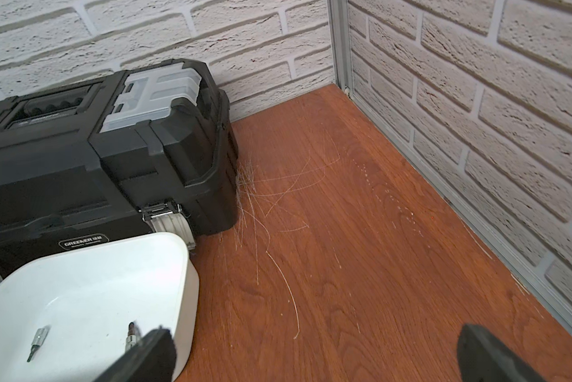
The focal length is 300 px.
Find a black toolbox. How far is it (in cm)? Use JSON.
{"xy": [85, 163], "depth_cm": 32.7}
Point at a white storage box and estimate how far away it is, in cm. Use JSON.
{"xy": [85, 291], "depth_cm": 40.1}
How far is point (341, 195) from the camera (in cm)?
46.1
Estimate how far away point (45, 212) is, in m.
0.36
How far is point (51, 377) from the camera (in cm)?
34.1
